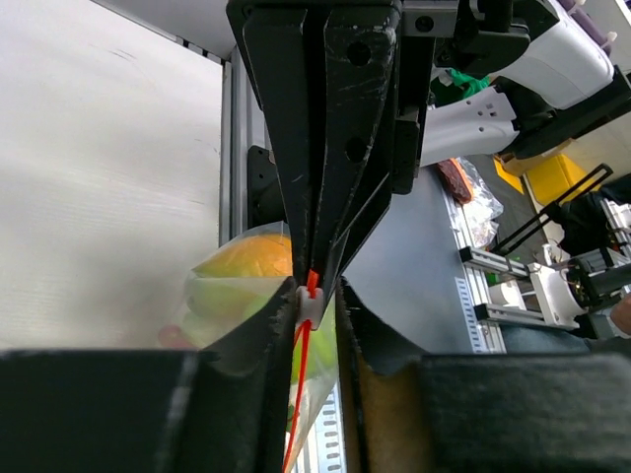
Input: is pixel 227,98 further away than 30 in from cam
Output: No
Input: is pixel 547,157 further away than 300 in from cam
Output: No
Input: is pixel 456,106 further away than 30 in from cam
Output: No
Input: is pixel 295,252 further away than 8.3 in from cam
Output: No
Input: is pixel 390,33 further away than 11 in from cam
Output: No
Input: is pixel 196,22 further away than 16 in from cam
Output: Yes
